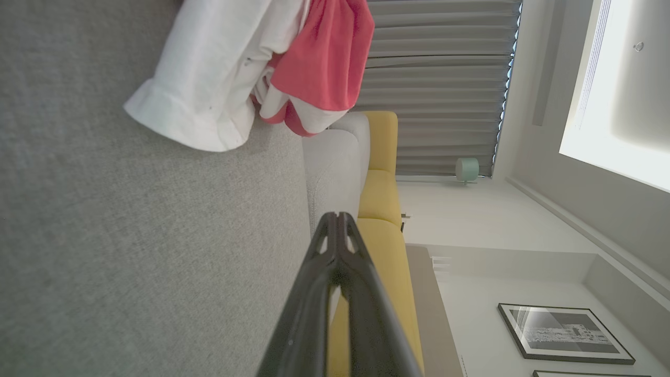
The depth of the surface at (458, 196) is 3.0 meters.
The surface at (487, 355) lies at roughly 1.4 meters from the camera.
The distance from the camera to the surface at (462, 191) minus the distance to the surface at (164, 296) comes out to 3.0 meters.
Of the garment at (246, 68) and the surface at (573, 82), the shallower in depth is the garment at (246, 68).
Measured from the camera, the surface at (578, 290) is 1.9 meters away.
